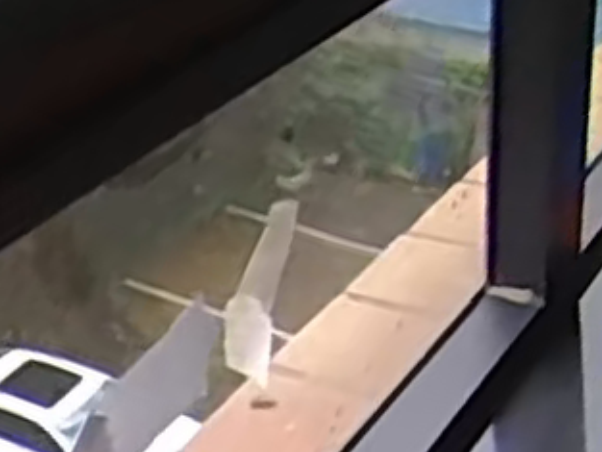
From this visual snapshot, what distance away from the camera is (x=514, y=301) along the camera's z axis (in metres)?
0.88

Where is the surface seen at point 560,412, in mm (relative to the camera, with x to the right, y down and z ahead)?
(166, 119, 821)

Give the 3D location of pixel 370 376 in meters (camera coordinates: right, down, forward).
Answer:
(0.047, 0.101, 0.873)

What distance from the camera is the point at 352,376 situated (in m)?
0.88

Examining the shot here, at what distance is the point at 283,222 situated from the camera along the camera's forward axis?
0.64 m

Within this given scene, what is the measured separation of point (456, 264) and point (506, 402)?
0.20 meters

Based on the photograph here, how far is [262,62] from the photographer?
0.50 m

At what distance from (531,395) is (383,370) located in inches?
4.21

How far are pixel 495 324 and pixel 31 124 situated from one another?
1.832ft

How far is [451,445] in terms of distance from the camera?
0.82 m

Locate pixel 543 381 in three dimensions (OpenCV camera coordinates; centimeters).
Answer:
(15.8, 10.1, 83.7)

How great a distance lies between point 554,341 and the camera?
0.87m

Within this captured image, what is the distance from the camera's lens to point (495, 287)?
879mm

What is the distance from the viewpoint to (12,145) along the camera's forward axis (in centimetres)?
37.8

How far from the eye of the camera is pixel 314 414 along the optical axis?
0.83 metres

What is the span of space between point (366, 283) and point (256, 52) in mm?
507

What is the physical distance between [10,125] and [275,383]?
53.0cm
